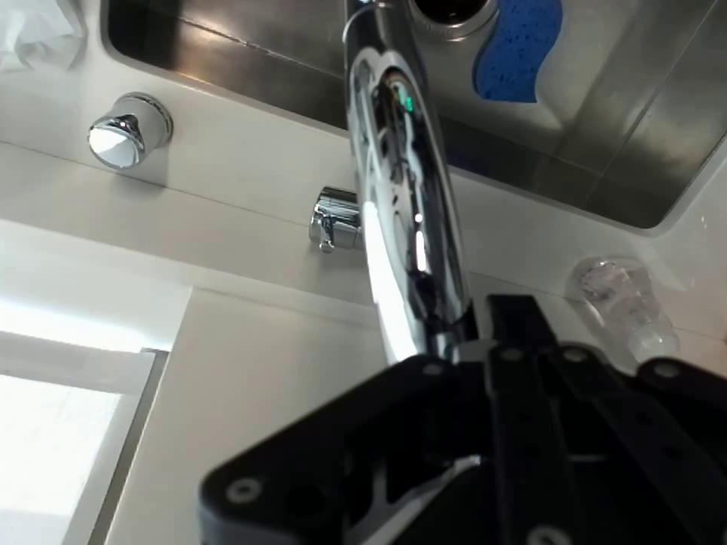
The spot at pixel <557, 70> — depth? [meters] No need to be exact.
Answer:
0.63
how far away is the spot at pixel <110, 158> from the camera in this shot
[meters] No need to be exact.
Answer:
0.44
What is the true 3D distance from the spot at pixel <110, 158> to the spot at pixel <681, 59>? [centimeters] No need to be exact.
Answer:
61
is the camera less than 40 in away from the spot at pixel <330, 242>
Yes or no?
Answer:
yes
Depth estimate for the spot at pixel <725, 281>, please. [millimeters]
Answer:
608
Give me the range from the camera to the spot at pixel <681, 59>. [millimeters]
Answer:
620
